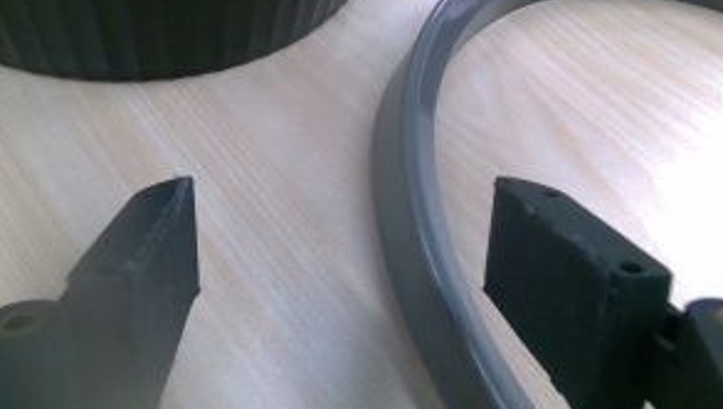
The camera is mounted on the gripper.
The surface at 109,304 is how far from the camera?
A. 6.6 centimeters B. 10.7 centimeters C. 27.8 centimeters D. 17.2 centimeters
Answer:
A
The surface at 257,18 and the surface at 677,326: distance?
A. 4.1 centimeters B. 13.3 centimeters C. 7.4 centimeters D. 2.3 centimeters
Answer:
B
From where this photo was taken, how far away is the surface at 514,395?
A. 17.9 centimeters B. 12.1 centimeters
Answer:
B
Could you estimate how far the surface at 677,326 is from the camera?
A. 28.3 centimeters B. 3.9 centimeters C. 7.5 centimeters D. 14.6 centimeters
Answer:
C
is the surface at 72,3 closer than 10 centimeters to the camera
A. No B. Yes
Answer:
A
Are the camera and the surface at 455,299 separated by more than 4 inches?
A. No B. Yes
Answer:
B
